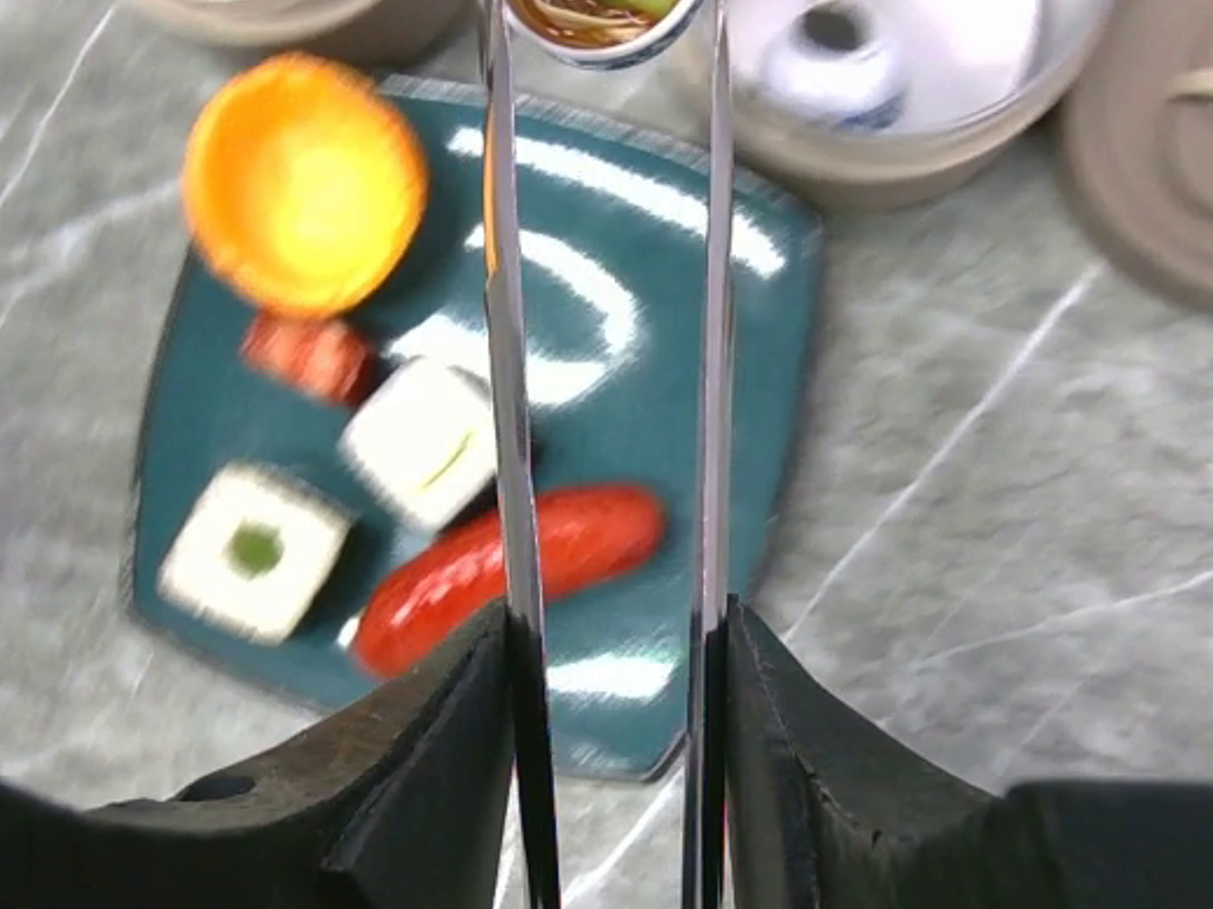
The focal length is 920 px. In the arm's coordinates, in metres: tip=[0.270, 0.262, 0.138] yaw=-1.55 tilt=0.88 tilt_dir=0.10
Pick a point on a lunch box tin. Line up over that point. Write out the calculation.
Lunch box tin: pixel (917, 47)
Spot straight below the gripper: (675, 574)
Offset right in the image ≈ 0.068 m
Offset up in the image ≈ 0.152 m
Image right, in the arm's axes = (cos(yaw), sin(yaw)) = (cos(-1.55), sin(-1.55)) = (0.021, -1.000)
Image up, in the arm's axes = (-sin(yaw), cos(yaw)) = (1.000, 0.021)
Move = offset right · image right + offset up · image up = 0.068 · (0.021, -1.000) + 0.152 · (1.000, 0.021) = (0.153, -0.065) m
Target = tip + move = (0.270, 0.262) + (0.153, -0.065) = (0.423, 0.197) m
Distance to move = √(0.153² + (-0.065)²) = 0.166 m
Already lined up (within 0.02 m)? 0.166 ≥ 0.02, so no
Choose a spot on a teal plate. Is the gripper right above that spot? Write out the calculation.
Teal plate: pixel (704, 255)
Spot straight below the gripper: (675, 574)
Offset right in the image ≈ 0.008 m
Offset up in the image ≈ 0.090 m
Image right, in the arm's axes = (cos(yaw), sin(yaw)) = (cos(-1.55), sin(-1.55)) = (0.021, -1.000)
Image up, in the arm's axes = (-sin(yaw), cos(yaw)) = (1.000, 0.021)
Move = offset right · image right + offset up · image up = 0.008 · (0.021, -1.000) + 0.090 · (1.000, 0.021) = (0.090, -0.006) m
Target = tip + move = (0.270, 0.262) + (0.090, -0.006) = (0.360, 0.256) m
Distance to move = √(0.090² + (-0.006)²) = 0.090 m
Lined up (within 0.02 m)? 0.090 ≥ 0.02, so no
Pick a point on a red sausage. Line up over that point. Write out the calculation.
Red sausage: pixel (447, 580)
Spot straight below the gripper: (675, 574)
Offset right in the image ≈ -0.060 m
Offset up in the image ≈ -0.001 m
Image right, in the arm's axes = (cos(yaw), sin(yaw)) = (cos(-1.55), sin(-1.55)) = (0.021, -1.000)
Image up, in the arm's axes = (-sin(yaw), cos(yaw)) = (1.000, 0.021)
Move = offset right · image right + offset up · image up = -0.060 · (0.021, -1.000) + (-0.001) · (1.000, 0.021) = (-0.002, 0.060) m
Target = tip + move = (0.270, 0.262) + (-0.002, 0.060) = (0.268, 0.322) m
Distance to move = √((-0.002)² + 0.060²) = 0.060 m
Already lined up (within 0.02 m)? 0.060 ≥ 0.02, so no
